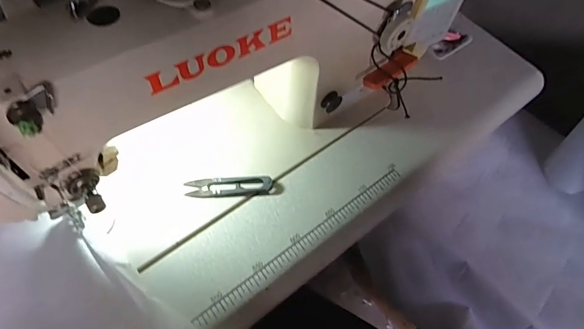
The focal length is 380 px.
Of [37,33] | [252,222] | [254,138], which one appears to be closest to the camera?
[37,33]

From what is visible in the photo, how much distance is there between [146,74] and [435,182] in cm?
52.5

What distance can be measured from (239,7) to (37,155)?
0.575 feet

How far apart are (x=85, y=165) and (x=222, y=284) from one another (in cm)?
17.8

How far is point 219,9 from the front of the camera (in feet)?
0.91

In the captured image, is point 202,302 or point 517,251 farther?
point 517,251

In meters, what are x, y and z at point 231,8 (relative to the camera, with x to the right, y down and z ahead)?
(-0.045, -0.116, 0.281)

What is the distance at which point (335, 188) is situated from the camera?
0.46 meters

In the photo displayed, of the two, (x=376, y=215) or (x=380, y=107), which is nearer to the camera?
(x=376, y=215)

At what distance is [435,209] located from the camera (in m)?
0.65

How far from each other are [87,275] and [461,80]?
580 mm

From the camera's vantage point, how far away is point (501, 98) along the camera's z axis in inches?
22.84

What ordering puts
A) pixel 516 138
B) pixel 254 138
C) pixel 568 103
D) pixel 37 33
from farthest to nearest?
pixel 568 103 → pixel 516 138 → pixel 254 138 → pixel 37 33

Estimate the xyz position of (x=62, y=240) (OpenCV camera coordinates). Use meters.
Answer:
(-0.243, 0.080, 0.400)

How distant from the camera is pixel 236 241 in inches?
16.24

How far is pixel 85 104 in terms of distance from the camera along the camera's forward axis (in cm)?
25.6

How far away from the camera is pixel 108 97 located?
26.3 centimetres

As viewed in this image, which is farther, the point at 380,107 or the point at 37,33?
the point at 380,107

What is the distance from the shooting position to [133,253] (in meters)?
0.39

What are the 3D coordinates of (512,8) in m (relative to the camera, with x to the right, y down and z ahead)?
(0.513, -0.361, 0.878)

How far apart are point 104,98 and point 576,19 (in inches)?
33.49

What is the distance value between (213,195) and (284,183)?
0.08 meters

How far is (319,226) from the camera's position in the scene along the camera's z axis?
428mm
